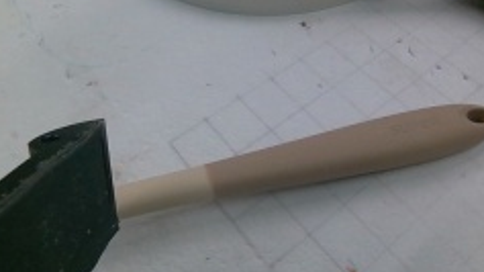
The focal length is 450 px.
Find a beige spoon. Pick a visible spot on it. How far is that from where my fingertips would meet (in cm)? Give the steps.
Where the fingertips would meet: at (317, 143), depth ≈ 11.4 cm
Beige spoon: at (317, 160), depth ≈ 17.7 cm
Forward = object depth − fingertip depth = 17.7 − 11.4 = 6.3 cm
Right of the fingertips ≈ 0.5 cm
Down from the fingertips ≈ 1.1 cm
Total distance = √(forward² + right² + down²) = √(6.3² + 0.5² + 1.1²) = 6.4 cm
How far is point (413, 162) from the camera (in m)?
0.186
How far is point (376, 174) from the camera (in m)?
0.191
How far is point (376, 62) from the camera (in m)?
0.229
